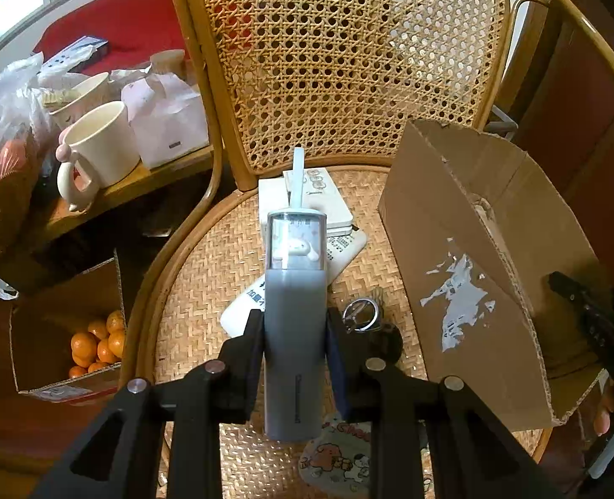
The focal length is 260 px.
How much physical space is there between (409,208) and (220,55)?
0.21m

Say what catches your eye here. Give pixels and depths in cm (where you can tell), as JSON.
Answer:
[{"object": "white remotes", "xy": [323, 209]}, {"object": "woven rattan chair seat", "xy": [196, 294], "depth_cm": 20.8}, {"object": "slim bottle", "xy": [294, 345], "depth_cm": 10.2}]

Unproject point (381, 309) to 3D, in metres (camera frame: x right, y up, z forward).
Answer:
(0.059, -0.048, 0.198)

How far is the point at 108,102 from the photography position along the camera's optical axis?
0.33 metres

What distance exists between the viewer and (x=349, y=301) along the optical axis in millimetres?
212

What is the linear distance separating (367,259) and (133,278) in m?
0.38

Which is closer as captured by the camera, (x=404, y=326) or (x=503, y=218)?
(x=404, y=326)

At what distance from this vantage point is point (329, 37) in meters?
0.19

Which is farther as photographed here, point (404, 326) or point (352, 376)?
point (404, 326)

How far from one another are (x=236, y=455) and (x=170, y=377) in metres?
0.08

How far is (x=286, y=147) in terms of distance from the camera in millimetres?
274

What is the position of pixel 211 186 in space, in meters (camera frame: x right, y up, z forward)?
(-0.100, 0.067, 0.259)

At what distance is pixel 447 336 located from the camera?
0.488 ft

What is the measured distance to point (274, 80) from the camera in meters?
0.21

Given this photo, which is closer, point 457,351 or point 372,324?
point 457,351

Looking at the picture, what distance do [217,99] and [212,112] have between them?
0.01 m

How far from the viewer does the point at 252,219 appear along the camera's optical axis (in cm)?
25.7

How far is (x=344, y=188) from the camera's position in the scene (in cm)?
29.3
